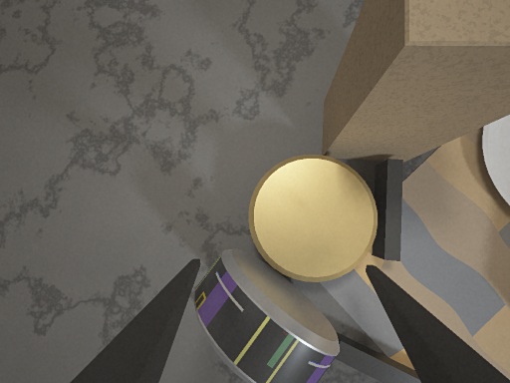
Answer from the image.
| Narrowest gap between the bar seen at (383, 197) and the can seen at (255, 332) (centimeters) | 5.5 |
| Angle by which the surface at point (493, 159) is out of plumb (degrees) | 62 |
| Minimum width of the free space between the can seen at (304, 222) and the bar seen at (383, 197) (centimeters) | 0.9 |
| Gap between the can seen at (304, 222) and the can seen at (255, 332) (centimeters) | 0.5 |
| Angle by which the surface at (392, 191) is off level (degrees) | 0 |
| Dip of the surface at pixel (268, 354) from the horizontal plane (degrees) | 4 |
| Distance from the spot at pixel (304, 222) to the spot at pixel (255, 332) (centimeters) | 7.4 |
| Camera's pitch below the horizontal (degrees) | 82 |
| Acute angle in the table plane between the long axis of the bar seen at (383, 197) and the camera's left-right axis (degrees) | 85 |
